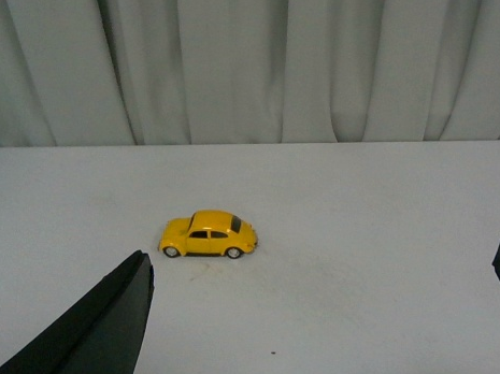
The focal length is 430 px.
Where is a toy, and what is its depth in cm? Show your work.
Location: (214, 232)
Opposite edges: (164, 233), (256, 234)
Apparent size = √((256 − 164)² + (234 − 233)²) = 92 px
True size ≈ 9.6 cm
Depth = focal length × true size / apparent size = 430 × 9.6 / 92 = 44.9 cm
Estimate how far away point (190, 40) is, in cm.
53.1
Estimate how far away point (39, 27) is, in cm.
52.0
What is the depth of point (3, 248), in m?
0.489
